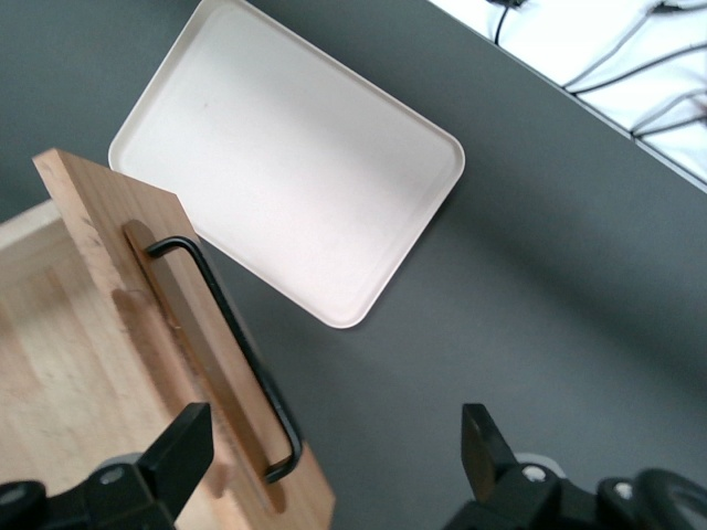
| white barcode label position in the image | Can't see any white barcode label |
| distance to point (21, 478) minus distance to point (75, 506) | 24cm |
| cream rectangular tray (x, y) | (293, 167) |
| less depth (point (505, 327) vs point (144, 509)) | Point (144, 509) |
